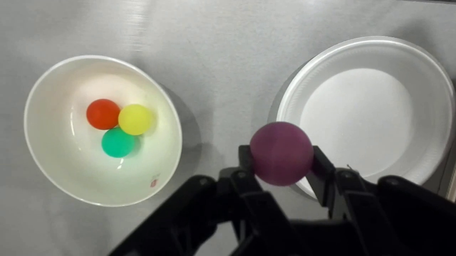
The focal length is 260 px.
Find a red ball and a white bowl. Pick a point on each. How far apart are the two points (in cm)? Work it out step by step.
Red ball: at (103, 114), depth ≈ 32.1 cm
White bowl: at (46, 142), depth ≈ 31.5 cm
Offset across the image ≈ 7.4 cm
Depth offset = 32.1 − 31.5 = 0.6 cm
Straight-line distance = √(offset across the image² + depth offset²) = √(7.4² + 0.6²) = 7.4 cm
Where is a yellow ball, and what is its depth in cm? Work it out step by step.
Position in the image: (135, 119)
Opposite edges: (118, 120), (153, 120)
Size in pixels = 153 − 118 = 35 px
Actual size ≈ 4.2 cm
Distance = focal length × actual size / size in pixels = 260 × 4.2 / 35 = 31.2 cm
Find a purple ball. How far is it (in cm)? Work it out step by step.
Position in the image: (281, 153)
Opposite edges: (277, 122), (287, 185)
Size in pixels = √((287 − 277)² + (185 − 122)²) = 64 px
Actual size ≈ 3.9 cm
Distance = focal length × actual size / size in pixels = 260 × 3.9 / 64 = 15.8 cm
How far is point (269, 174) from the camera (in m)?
0.154
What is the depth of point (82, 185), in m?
0.326
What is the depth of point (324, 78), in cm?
33.5
